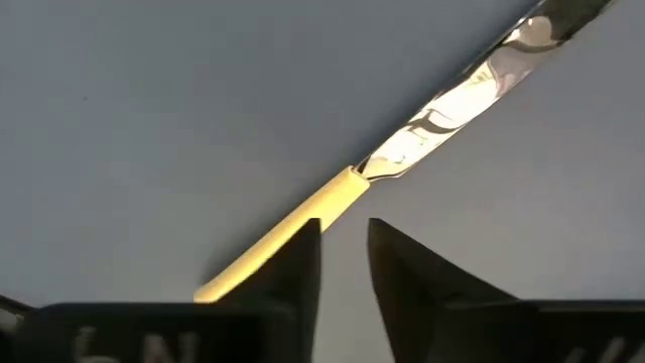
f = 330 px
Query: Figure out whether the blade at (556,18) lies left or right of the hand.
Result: right
